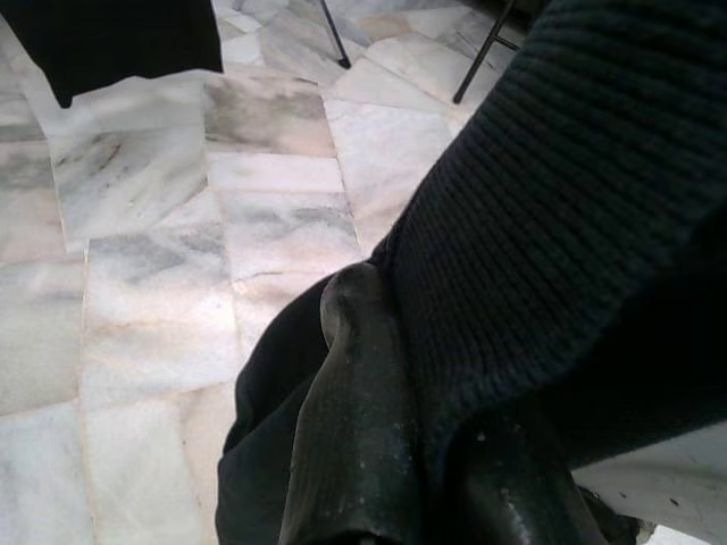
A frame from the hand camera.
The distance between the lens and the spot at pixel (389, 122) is 123.0cm.
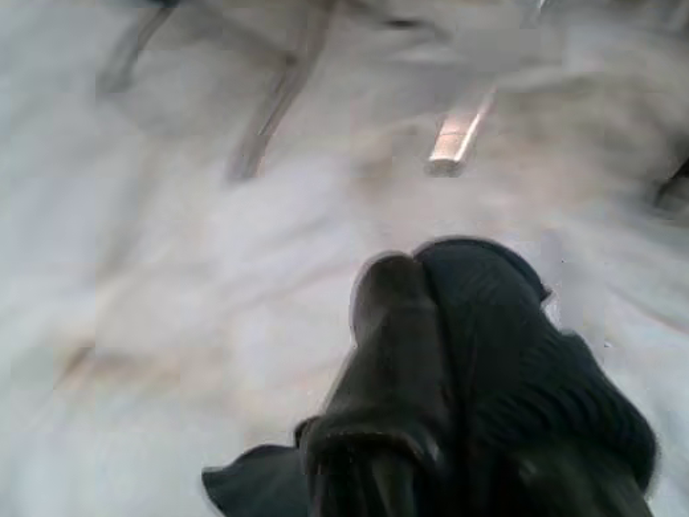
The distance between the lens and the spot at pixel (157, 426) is 79.1cm.
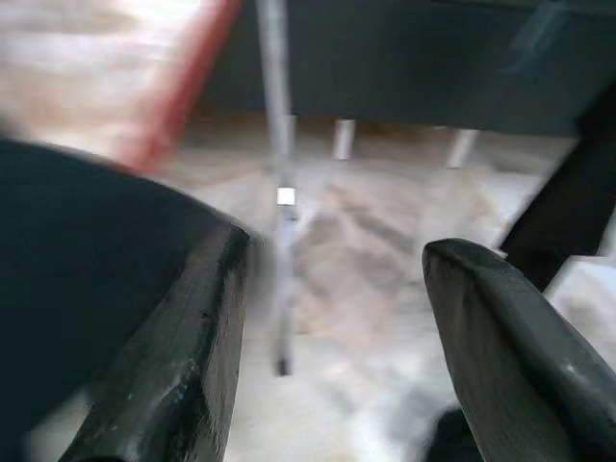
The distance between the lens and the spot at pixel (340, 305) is 92.4cm.
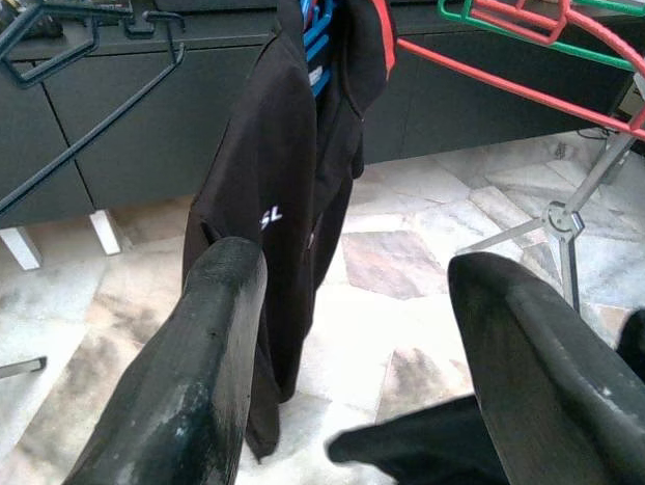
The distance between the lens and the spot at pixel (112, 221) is 108.0cm.
